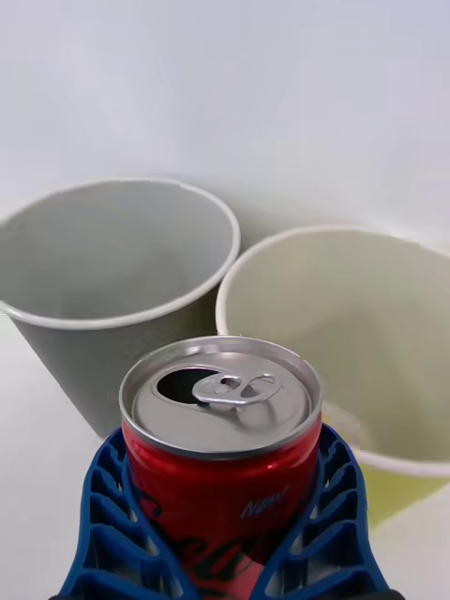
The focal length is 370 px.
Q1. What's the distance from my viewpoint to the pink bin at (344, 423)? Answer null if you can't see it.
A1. null

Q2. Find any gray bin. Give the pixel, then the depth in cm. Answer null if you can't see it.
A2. (76, 356), 26.0 cm

